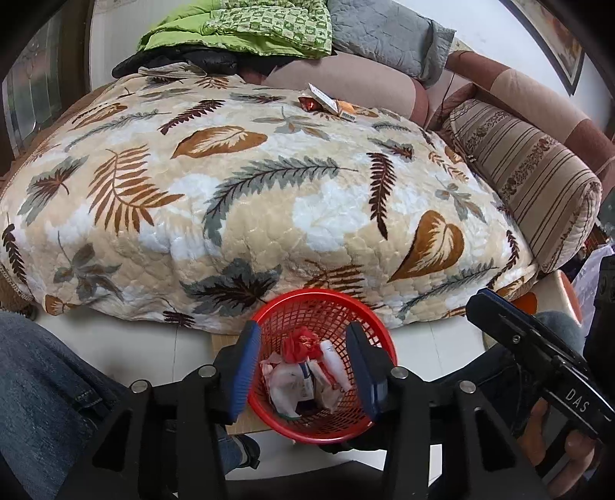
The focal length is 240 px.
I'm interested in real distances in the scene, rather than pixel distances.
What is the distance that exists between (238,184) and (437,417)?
0.285 m

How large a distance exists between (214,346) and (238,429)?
17.1 centimetres

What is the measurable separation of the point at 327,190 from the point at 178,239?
19.7 centimetres

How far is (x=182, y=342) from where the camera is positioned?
0.513 metres

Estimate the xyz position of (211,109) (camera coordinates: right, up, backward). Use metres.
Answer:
(-0.197, 0.336, -0.399)

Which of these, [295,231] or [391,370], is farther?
[295,231]

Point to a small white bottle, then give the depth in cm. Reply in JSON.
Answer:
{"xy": [335, 359], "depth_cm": 37.7}

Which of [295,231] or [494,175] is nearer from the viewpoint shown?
[295,231]

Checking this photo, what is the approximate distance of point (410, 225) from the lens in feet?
1.049

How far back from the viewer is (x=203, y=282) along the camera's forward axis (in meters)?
0.288

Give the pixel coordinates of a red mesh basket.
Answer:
(348, 307)

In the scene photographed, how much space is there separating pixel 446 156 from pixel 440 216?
0.423 meters

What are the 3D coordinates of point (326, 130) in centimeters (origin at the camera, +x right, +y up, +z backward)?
(5.0, 29.3, -45.2)

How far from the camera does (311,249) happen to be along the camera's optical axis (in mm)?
283

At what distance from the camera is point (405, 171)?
0.413 m

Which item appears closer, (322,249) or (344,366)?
(322,249)

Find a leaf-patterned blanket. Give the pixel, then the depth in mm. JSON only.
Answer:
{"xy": [238, 192], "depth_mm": 262}

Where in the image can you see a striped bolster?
[530,180]

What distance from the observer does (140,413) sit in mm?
49

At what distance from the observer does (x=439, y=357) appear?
64.3 cm

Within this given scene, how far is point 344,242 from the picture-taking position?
28.8 cm

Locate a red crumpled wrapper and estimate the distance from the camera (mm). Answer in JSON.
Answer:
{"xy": [298, 344], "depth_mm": 358}

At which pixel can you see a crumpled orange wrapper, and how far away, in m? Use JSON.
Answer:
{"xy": [346, 107], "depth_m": 0.543}
